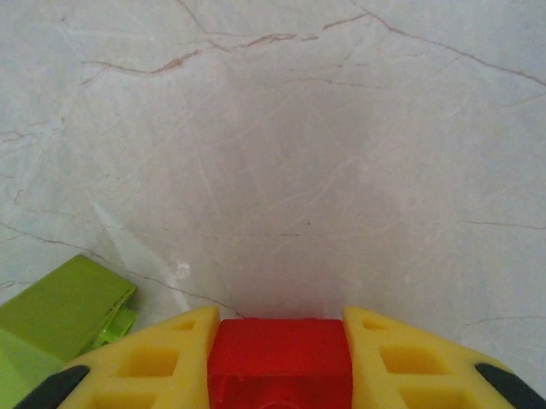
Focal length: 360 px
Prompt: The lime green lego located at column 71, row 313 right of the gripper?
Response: no

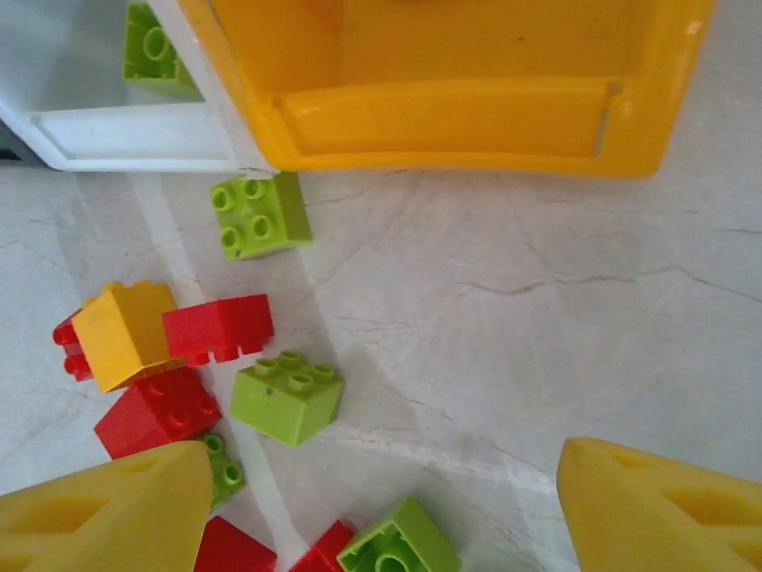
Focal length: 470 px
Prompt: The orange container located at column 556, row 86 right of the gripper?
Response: yes

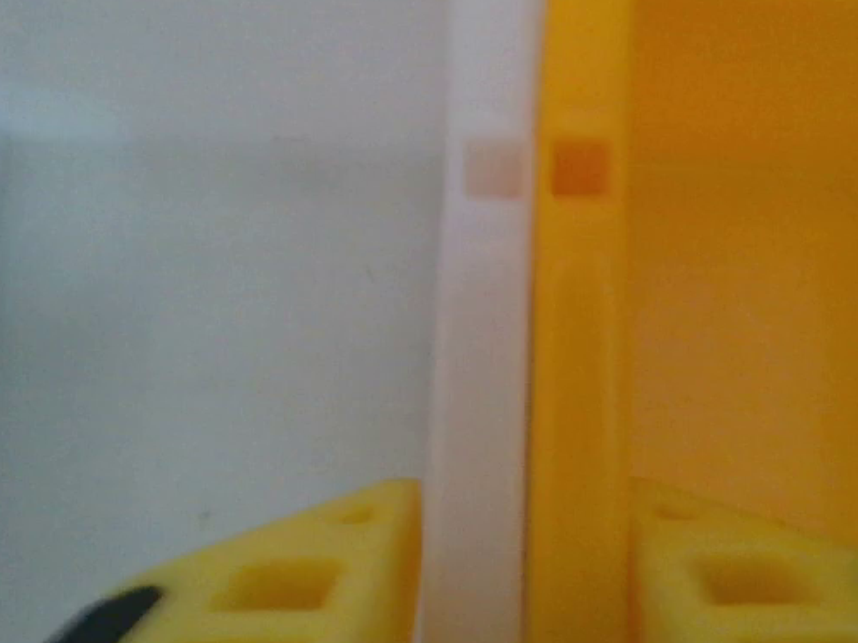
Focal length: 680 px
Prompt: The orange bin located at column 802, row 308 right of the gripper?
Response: yes

